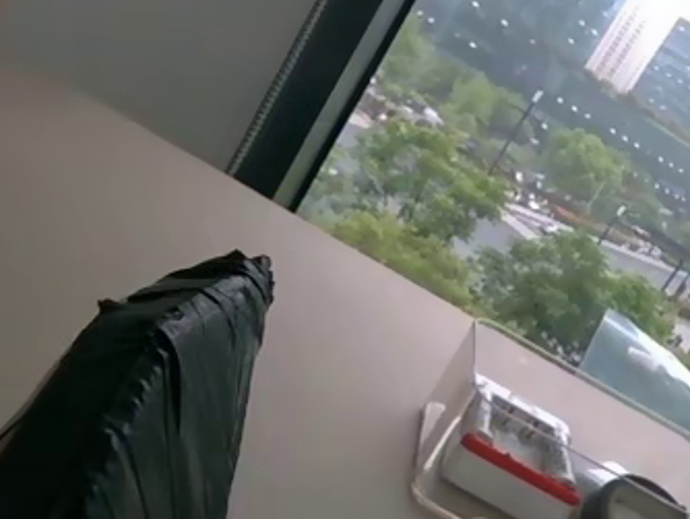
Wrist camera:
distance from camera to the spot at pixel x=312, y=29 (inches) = 31.1
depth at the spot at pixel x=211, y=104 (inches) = 31.6
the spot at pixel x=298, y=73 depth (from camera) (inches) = 32.3
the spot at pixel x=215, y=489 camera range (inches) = 3.6
